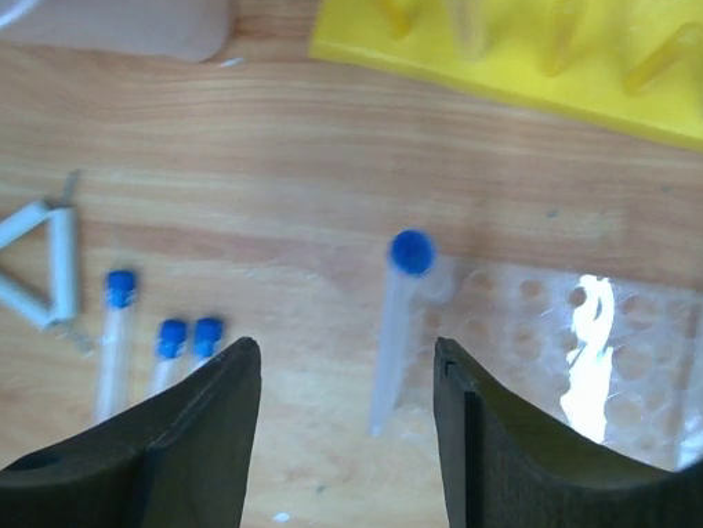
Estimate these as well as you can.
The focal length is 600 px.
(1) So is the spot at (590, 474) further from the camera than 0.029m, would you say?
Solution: yes
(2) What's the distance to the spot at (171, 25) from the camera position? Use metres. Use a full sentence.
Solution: Measured from the camera, the spot at (171, 25) is 0.222m away.
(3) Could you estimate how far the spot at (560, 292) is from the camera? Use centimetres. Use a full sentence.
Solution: In camera coordinates, the spot at (560, 292) has a depth of 24.8cm.
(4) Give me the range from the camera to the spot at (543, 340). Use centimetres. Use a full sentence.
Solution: The camera is separated from the spot at (543, 340) by 25.1cm.
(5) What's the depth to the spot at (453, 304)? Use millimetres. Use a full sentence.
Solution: Measured from the camera, the spot at (453, 304) is 260mm away.
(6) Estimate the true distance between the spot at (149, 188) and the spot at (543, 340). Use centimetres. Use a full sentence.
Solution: As the crow flies, the spot at (149, 188) to the spot at (543, 340) is 19.7cm.
